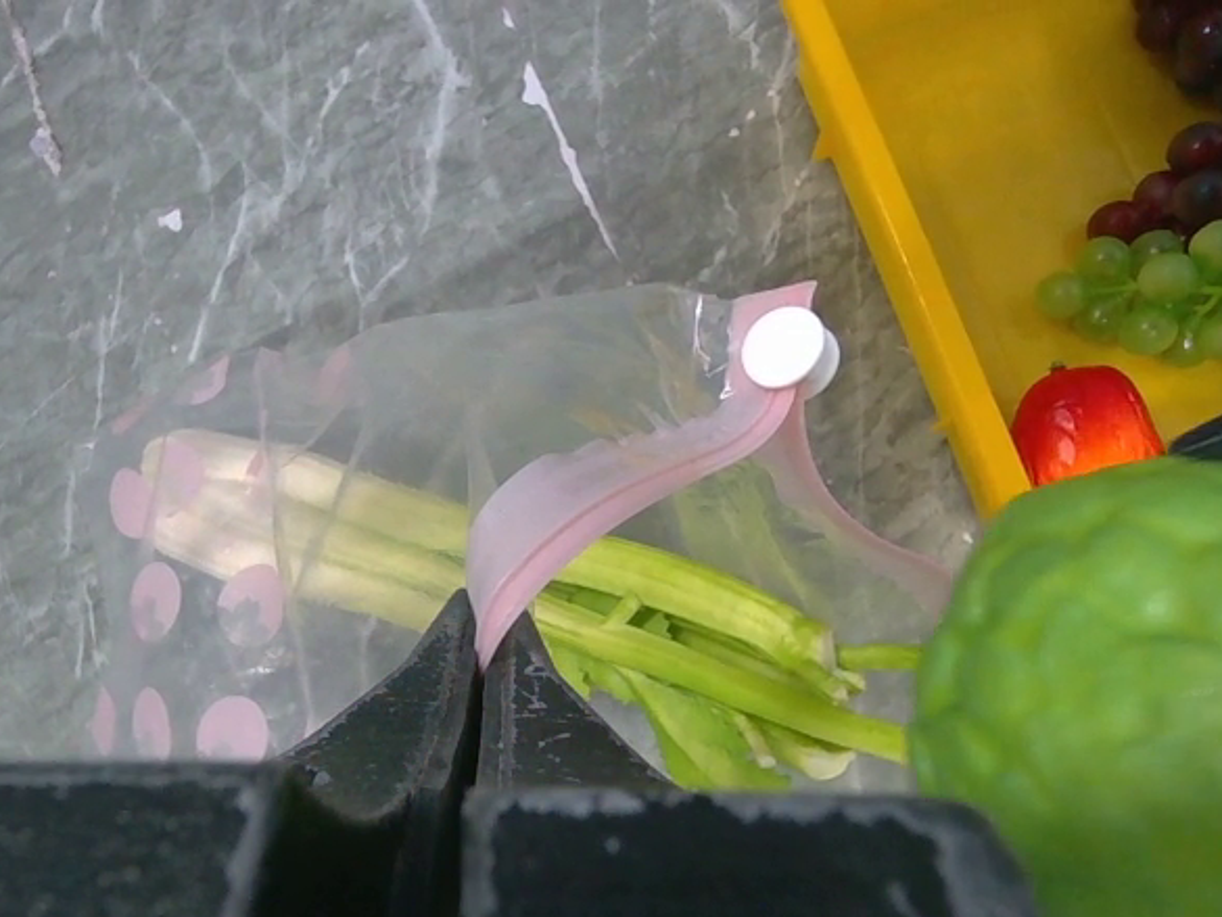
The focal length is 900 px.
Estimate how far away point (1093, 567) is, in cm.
10.5
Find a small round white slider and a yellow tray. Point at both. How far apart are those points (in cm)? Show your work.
Small round white slider: pixel (788, 343), depth ≈ 16.3 cm
Yellow tray: pixel (997, 105), depth ≈ 37.5 cm
Offset in the image plane ≈ 20.4 cm
Depth offset = 37.5 - 16.3 = 21.2 cm
Total distance = √(offset in the image plane² + depth offset²) = √(20.4² + 21.2²) = 29.4 cm
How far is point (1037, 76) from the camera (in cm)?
37.4
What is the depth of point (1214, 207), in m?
0.33
